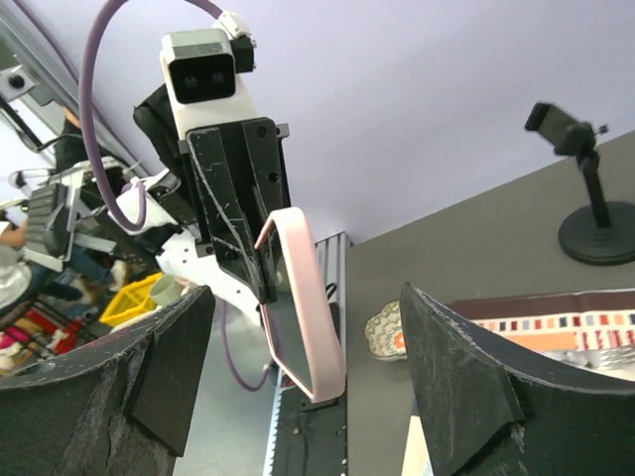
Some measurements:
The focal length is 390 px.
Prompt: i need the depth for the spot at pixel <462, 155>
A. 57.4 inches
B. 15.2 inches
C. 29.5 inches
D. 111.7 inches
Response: C

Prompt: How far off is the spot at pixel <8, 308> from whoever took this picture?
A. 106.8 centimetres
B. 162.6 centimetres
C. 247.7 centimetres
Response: C

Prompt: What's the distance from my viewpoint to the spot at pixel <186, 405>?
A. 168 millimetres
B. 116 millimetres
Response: B

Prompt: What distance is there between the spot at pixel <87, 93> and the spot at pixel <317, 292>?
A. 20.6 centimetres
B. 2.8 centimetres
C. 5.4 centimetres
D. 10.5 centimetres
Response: A

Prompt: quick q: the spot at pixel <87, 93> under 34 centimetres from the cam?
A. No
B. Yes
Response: B

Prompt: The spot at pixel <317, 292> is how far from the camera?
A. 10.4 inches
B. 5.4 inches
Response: B

